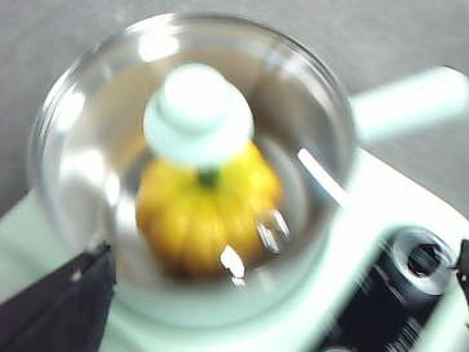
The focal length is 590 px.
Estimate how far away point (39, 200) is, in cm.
26.8
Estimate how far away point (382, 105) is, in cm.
33.9
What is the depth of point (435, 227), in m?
0.368
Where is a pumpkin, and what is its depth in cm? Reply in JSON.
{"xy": [194, 213], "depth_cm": 27.6}
